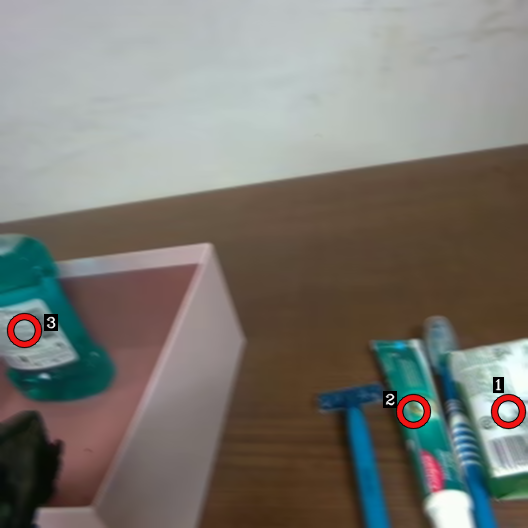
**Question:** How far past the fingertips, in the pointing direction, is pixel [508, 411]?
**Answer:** approx. 11.6 centimeters

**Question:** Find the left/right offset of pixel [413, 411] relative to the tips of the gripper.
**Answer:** 7.7 centimeters right

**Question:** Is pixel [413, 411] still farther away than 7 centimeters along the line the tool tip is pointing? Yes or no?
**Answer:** yes

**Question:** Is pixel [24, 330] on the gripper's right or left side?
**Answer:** left

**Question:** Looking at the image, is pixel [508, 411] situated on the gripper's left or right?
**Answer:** right

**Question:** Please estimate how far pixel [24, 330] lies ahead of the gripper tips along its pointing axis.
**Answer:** approx. 19.6 centimeters

